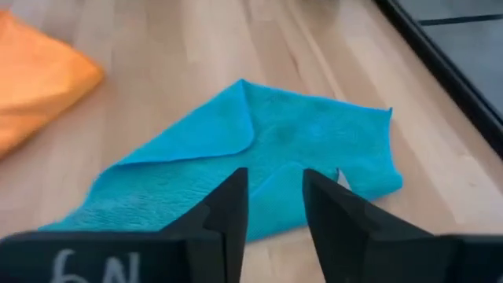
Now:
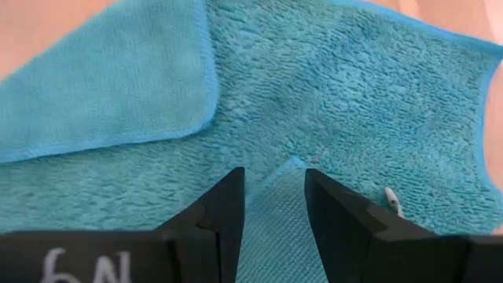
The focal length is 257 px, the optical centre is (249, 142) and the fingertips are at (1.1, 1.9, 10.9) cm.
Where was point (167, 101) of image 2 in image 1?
[229, 138]
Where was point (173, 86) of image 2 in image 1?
[232, 132]
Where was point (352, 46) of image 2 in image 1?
[314, 115]
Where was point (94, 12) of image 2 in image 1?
[199, 104]
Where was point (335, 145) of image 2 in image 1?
[312, 156]
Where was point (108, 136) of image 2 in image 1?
[202, 153]
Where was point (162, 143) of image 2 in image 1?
[227, 155]
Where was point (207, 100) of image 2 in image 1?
[248, 137]
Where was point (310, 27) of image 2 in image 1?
[293, 108]
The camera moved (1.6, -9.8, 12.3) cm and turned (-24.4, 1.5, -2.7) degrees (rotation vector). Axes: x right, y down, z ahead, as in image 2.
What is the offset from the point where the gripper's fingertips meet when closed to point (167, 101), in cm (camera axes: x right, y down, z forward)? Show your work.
In image 1: (229, 138)
Lens distortion: small
Without the rotation = (229, 138) rotated by (24.4, -1.5, 2.7) degrees = (223, 19)
Shift in y = 19 - 101 = -82 px
Pixels from centre = 19 - 142 = -123 px
Depth = (focal length · move down - pixels from centre · move ahead) / shift = (257 · (-9.8) - (-123) · 12.3) / (-82) = (-2518.6 - (-1512.9)) / (-82) = -1005.7 / (-82) = 12.3 cm
Right of the camera = (x - centre x) · depth / focal length = (167 - 249) · 12.3 / 257 = -3.9 cm
Down from the camera = (y - centre y) · depth / focal length = (101 - 142) · 12.3 / 257 = -2.0 cm
From the fingertips = (right, down, depth) - fingertips = (-3.9, -2.0, 12.3) - (1.1, 1.9, 10.9) = (-5.0, -3.9, 1.4) cm
Is that point where the fingertips would close? no
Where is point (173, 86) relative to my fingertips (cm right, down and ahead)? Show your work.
In image 1: (232, 132)
Lens distortion: small
Without the rotation = (232, 132) rotated by (24.4, -1.5, 2.7) degrees = (226, 12)
Shift in y = 12 - 86 = -74 px
Pixels from centre = 12 - 142 = -130 px
Depth = (focal length · move down - pixels from centre · move ahead) / shift = (257 · (-9.8) - (-130) · 12.3) / (-74) = (-2518.6 - (-1599)) / (-74) = -919.6 / (-74) = 12.4 cm
Right of the camera = (x - centre x) · depth / focal length = (173 - 249) · 12.4 / 257 = -3.7 cm
Down from the camera = (y - centre y) · depth / focal length = (86 - 142) · 12.4 / 257 = -2.7 cm
From the fingertips = (right, down, depth) - fingertips = (-3.7, -2.7, 12.4) - (1.1, 1.9, 10.9) = (-4.8, -4.6, 1.5) cm
Is that point where the fingertips would close? no
